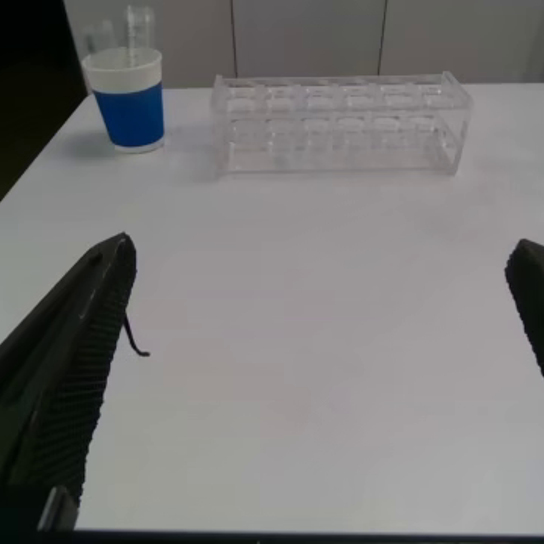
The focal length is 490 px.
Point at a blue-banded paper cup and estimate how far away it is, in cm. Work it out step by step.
Location: (124, 74)
Edges: (121, 47), (126, 151)
Size in the image = √((126 − 121)² + (151 − 47)²) = 104 px
True size ≈ 10.3 cm
Distance from the camera = focal length × true size / size in the image = 490 × 10.3 / 104 = 48.5 cm
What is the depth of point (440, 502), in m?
0.243
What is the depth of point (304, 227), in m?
0.418
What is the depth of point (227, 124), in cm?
45.8
